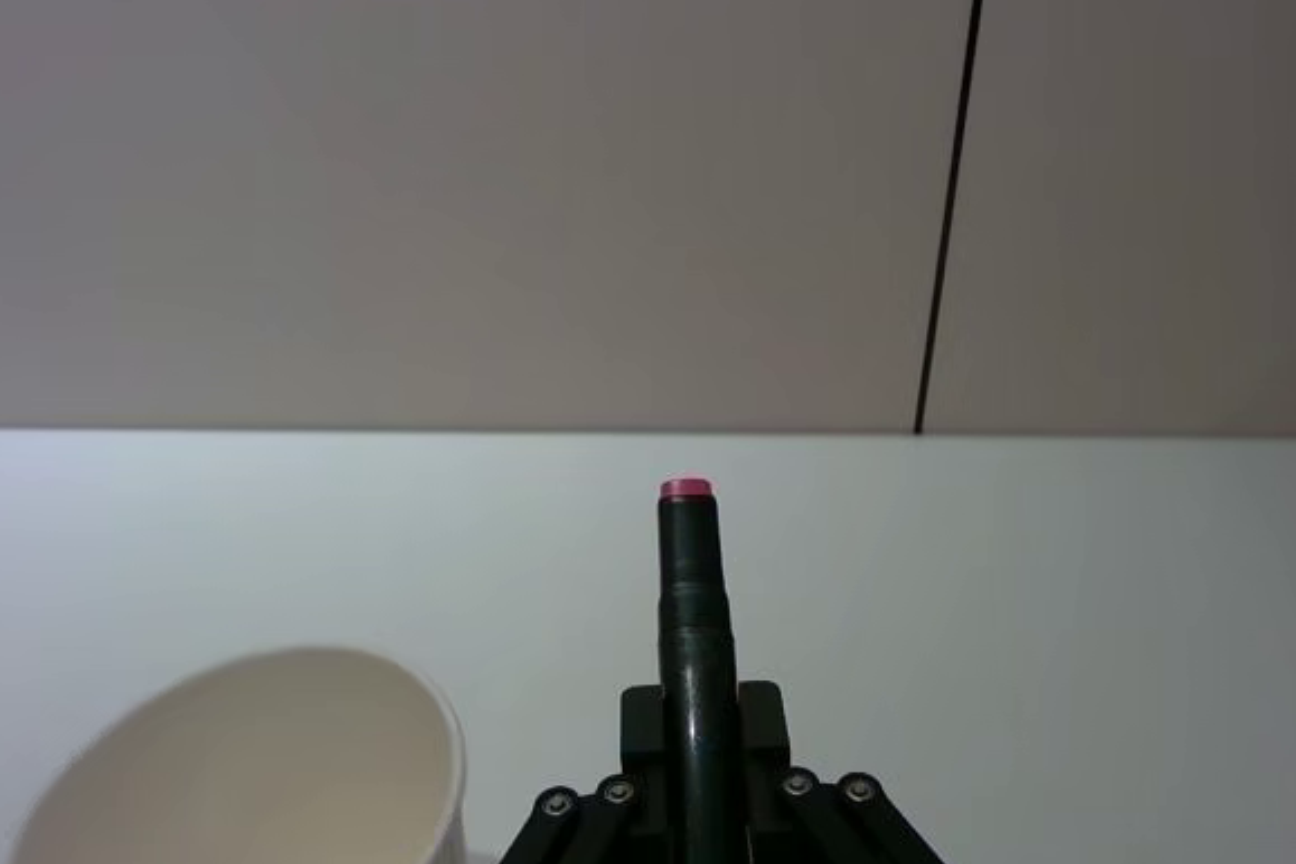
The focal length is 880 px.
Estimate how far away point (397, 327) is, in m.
0.461
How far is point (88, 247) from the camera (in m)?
0.440
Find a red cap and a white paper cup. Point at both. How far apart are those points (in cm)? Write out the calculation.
Red cap: at (688, 484), depth ≈ 18.4 cm
White paper cup: at (254, 831), depth ≈ 22.6 cm
Gap in the image plane ≈ 14.5 cm
Depth gap = 22.6 − 18.4 = 4.2 cm
Straight-line distance = √(gap in the image plane² + depth gap²) = √(14.5² + 4.2²) = 15.1 cm
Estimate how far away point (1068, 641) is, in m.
0.363
